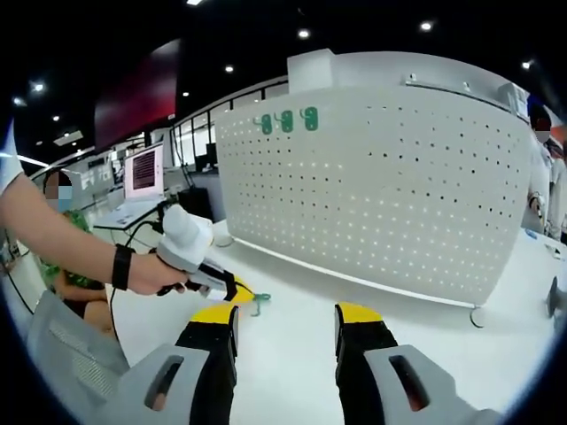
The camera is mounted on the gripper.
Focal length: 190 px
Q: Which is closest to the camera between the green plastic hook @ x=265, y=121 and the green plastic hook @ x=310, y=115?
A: The green plastic hook @ x=310, y=115.
